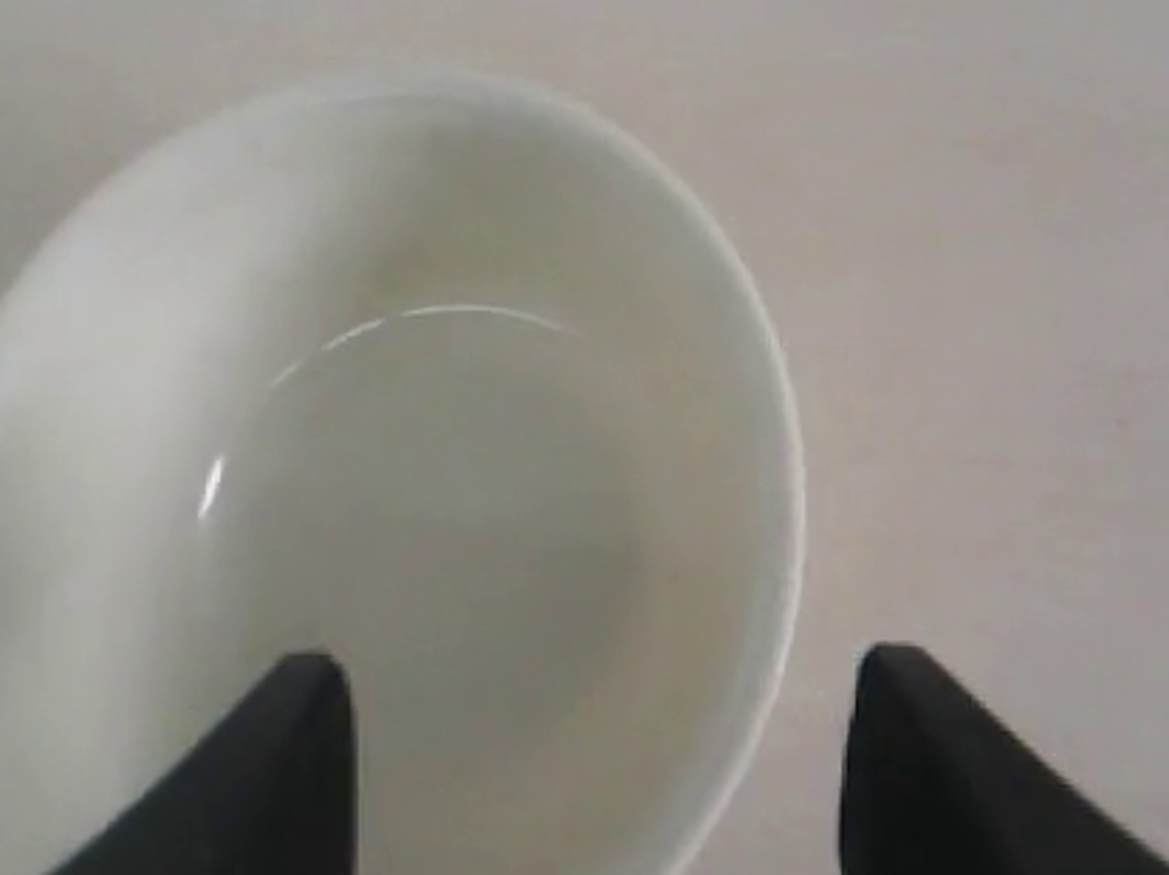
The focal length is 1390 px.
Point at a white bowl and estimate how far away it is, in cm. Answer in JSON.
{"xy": [393, 379], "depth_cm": 23.6}
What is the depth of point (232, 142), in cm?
20.0
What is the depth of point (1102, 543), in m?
0.196
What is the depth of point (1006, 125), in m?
0.214
